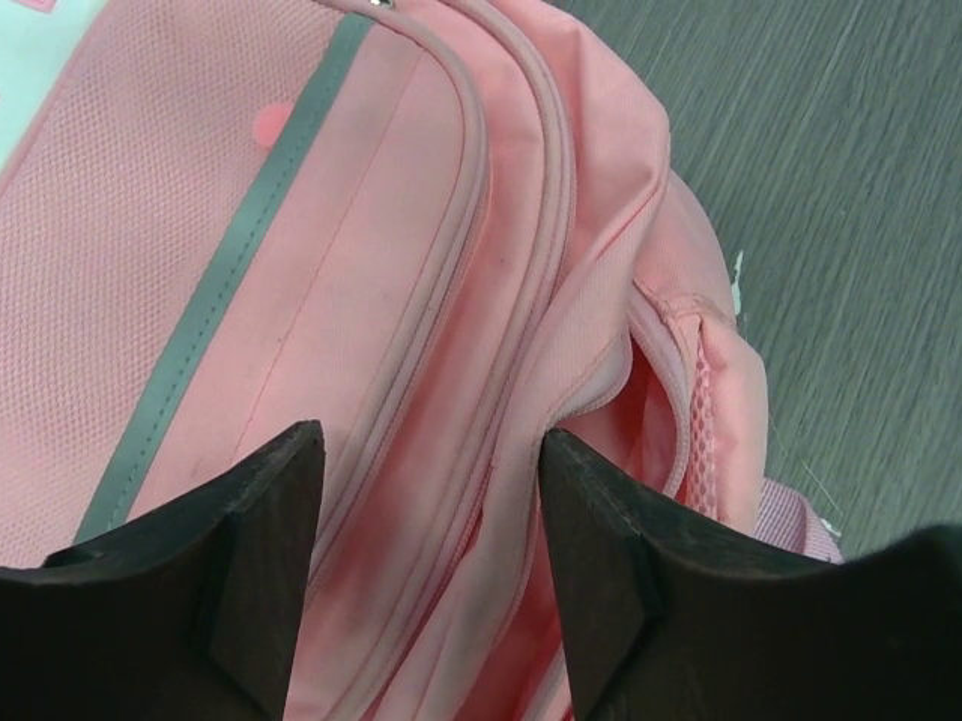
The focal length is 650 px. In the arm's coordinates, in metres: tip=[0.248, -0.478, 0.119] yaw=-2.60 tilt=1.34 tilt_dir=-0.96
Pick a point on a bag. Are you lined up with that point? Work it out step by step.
Bag: at (326, 211)
Where the gripper would land if it went straight down: (432, 447)
Offset right in the image ≈ -0.026 m
Offset up in the image ≈ 0.067 m
Image right, in the arm's axes = (cos(yaw), sin(yaw)) = (cos(-2.60), sin(-2.60)) = (-0.857, -0.516)
Image up, in the arm's axes = (-sin(yaw), cos(yaw)) = (0.516, -0.857)
Move = offset right × image right + offset up × image up = -0.026 × (-0.857, -0.516) + 0.067 × (0.516, -0.857) = (0.057, -0.044) m
Target = tip + move = (0.248, -0.478) + (0.057, -0.044) = (0.305, -0.522) m
Length of the move = √(0.057² + (-0.044)²) = 0.072 m
Lined up (within 0.02 m)? 0.072 ≥ 0.02, so no
